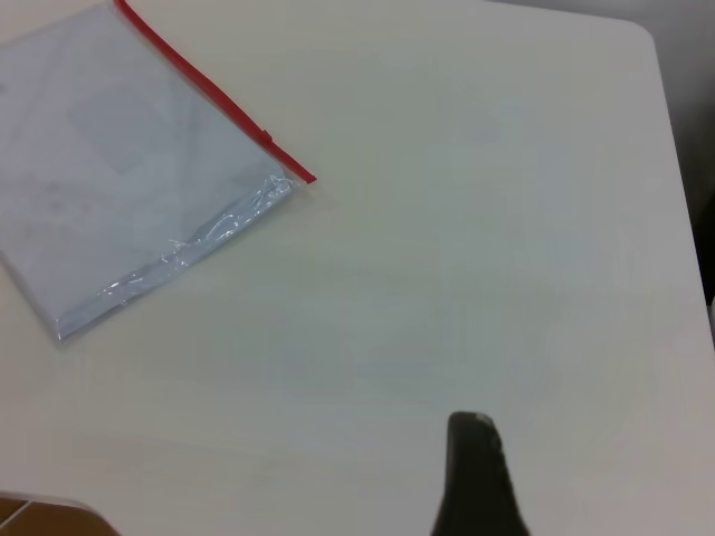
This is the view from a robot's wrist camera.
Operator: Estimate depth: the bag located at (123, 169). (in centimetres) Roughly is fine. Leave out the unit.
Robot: 58
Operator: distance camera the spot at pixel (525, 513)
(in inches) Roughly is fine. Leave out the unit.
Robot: 18
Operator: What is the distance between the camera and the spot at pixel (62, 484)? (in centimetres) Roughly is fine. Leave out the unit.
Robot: 45
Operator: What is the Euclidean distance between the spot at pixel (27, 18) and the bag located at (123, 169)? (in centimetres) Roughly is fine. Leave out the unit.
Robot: 22
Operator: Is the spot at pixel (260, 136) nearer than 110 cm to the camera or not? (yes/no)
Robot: Yes
